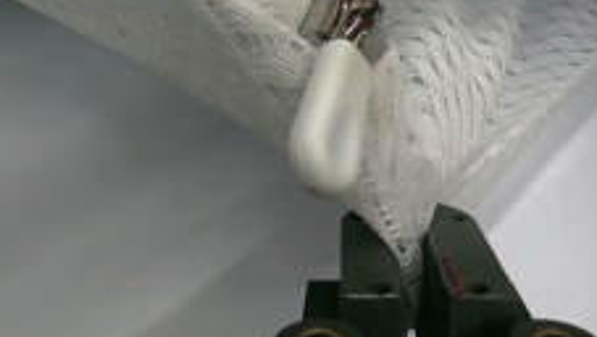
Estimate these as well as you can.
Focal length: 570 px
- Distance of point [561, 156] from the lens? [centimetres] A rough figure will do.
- 14 centimetres
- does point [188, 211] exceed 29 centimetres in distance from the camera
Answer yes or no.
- no
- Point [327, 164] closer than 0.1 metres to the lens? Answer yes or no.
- yes
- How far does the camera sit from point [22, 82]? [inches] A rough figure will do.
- 5 inches
